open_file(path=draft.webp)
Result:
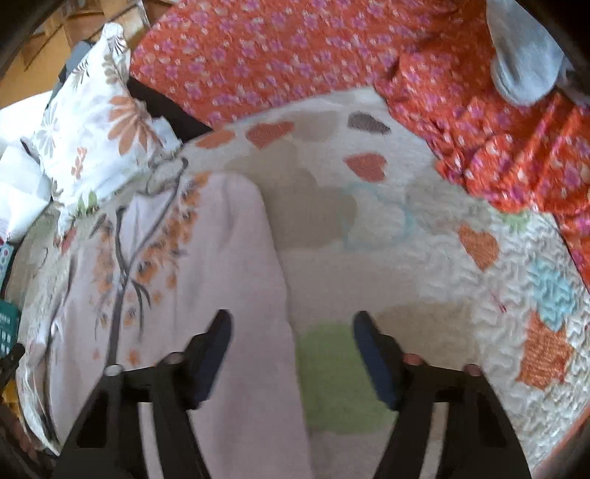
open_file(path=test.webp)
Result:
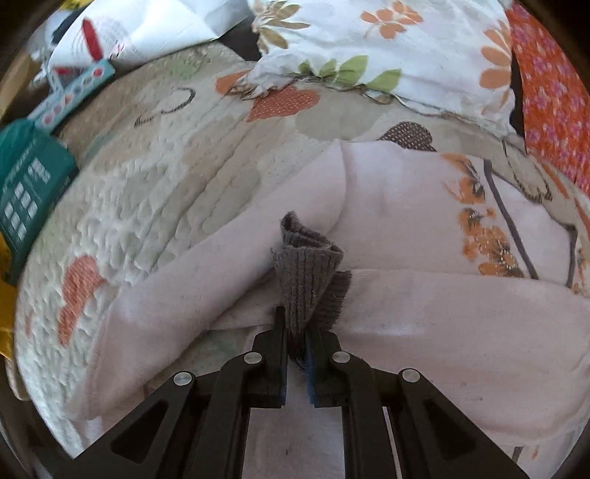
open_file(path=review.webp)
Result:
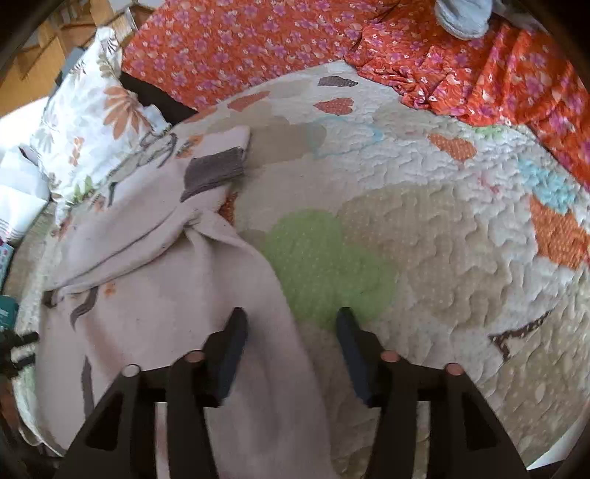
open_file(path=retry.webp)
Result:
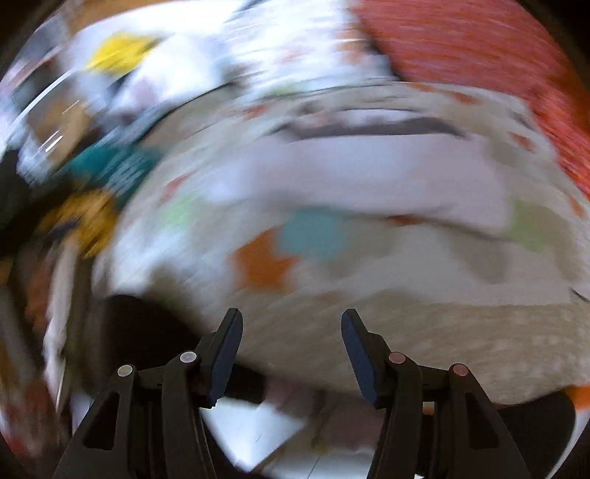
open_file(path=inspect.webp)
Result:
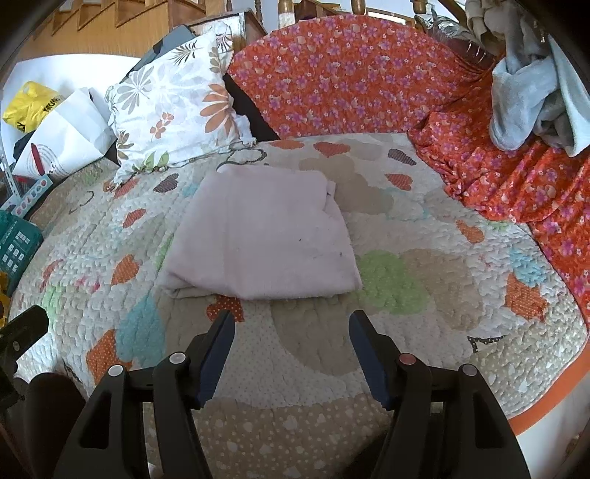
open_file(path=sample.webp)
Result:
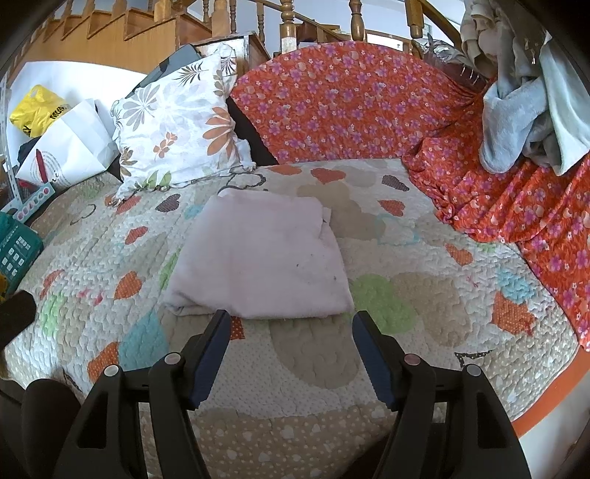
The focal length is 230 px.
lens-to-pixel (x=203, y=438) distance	15.0 cm
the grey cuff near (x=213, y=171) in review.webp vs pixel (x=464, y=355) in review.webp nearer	Pixel (x=464, y=355) in review.webp
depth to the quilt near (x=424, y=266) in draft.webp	18.1 cm
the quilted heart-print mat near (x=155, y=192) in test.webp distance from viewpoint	17.9 cm
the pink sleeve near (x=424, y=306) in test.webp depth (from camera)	12.0 cm
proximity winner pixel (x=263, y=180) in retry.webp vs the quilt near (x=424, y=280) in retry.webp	The quilt near (x=424, y=280) in retry.webp
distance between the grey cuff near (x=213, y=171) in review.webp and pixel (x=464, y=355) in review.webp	25.2 cm
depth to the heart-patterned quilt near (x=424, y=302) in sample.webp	25.4 cm
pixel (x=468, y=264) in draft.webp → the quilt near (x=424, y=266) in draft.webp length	4.9 cm
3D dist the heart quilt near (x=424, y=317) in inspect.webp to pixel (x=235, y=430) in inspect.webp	21.5 cm
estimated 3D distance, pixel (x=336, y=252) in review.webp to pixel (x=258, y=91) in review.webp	40.9 cm
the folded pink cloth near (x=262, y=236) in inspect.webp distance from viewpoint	23.9 cm
